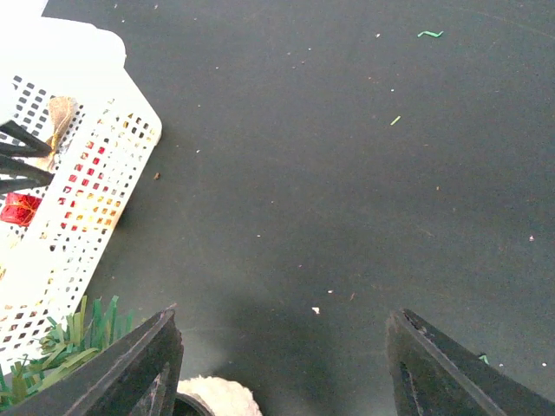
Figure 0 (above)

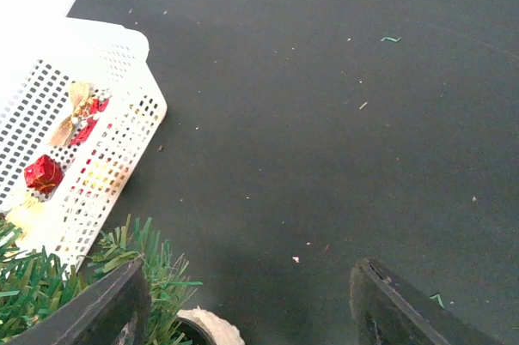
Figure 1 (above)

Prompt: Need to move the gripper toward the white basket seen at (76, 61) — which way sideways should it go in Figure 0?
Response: left

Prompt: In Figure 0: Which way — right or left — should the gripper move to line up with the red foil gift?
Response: left

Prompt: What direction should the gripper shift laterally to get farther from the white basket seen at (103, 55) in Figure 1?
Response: right

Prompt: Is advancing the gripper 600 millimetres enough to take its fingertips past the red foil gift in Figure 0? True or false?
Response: true

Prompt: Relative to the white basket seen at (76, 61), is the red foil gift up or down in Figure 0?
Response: down

